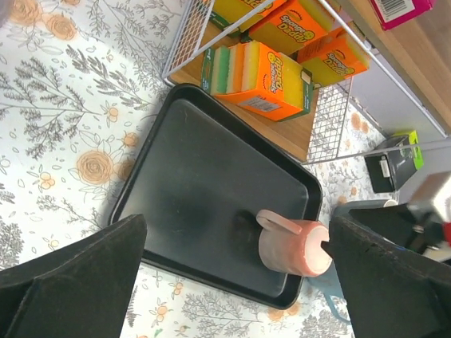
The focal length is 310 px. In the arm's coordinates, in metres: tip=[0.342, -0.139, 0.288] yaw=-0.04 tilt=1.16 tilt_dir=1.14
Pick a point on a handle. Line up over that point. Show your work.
Handle: pixel (271, 222)
Spot straight below the gripper: (81, 223)
Offset right in the image: about 0.258 m
Offset up in the image: about 0.007 m
Image right, in the arm's axes = (cos(yaw), sin(yaw)) = (cos(-0.04), sin(-0.04)) = (0.999, -0.040)
Image up, in the arm's axes = (-sin(yaw), cos(yaw)) = (0.040, 0.999)
Move = offset right * image right + offset up * image up = 0.258 * (0.999, -0.040) + 0.007 * (0.040, 0.999) = (0.258, -0.003) m
New position = tip + move = (0.342, -0.139) + (0.258, -0.003) = (0.600, -0.142) m
Length of the move = sqrt(0.258^2 + (-0.003)^2) = 0.258 m
Lined up before the move (within 0.02 m)? 0.258 >= 0.02, so no
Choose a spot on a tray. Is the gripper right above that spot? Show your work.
Tray: pixel (206, 172)
Spot straight below the gripper: (81, 223)
Offset right in the image: about 0.161 m
Offset up in the image: about 0.078 m
Image right, in the arm's axes = (cos(yaw), sin(yaw)) = (cos(-0.04), sin(-0.04)) = (0.999, -0.040)
Image up, in the arm's axes = (-sin(yaw), cos(yaw)) = (0.040, 0.999)
Move = offset right * image right + offset up * image up = 0.161 * (0.999, -0.040) + 0.078 * (0.040, 0.999) = (0.164, 0.071) m
New position = tip + move = (0.342, -0.139) + (0.164, 0.071) = (0.506, -0.068) m
Length of the move = sqrt(0.164^2 + 0.071^2) = 0.179 m
Lined up (within 0.02 m)? 0.179 >= 0.02, so no
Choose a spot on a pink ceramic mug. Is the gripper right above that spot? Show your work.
Pink ceramic mug: pixel (289, 242)
Spot straight below the gripper: (81, 223)
Offset right in the image: about 0.266 m
Offset up in the image: about -0.023 m
Image right, in the arm's axes = (cos(yaw), sin(yaw)) = (cos(-0.04), sin(-0.04)) = (0.999, -0.040)
Image up, in the arm's axes = (-sin(yaw), cos(yaw)) = (0.040, 0.999)
Move = offset right * image right + offset up * image up = 0.266 * (0.999, -0.040) + (-0.023) * (0.040, 0.999) = (0.265, -0.034) m
New position = tip + move = (0.342, -0.139) + (0.265, -0.034) = (0.607, -0.173) m
Length of the move = sqrt(0.265^2 + (-0.034)^2) = 0.267 m
Lined up (within 0.02 m)? 0.267 >= 0.02, so no
